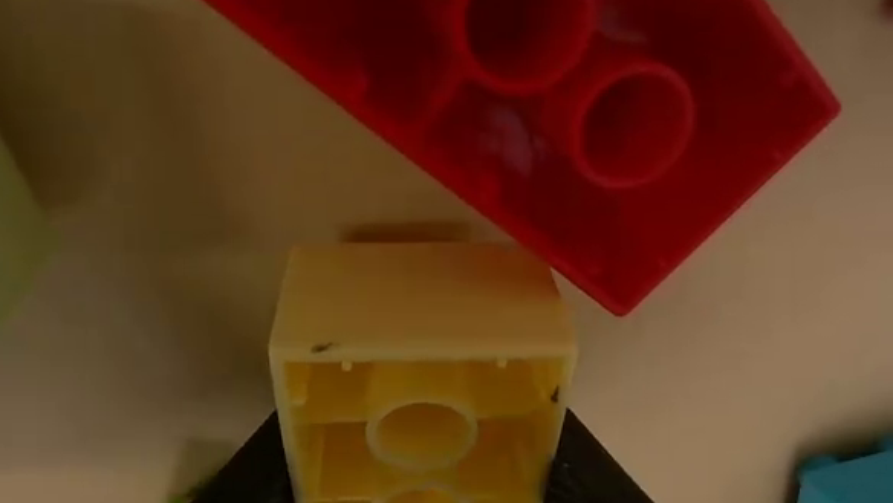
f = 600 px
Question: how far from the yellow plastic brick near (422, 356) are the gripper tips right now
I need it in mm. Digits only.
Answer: 37

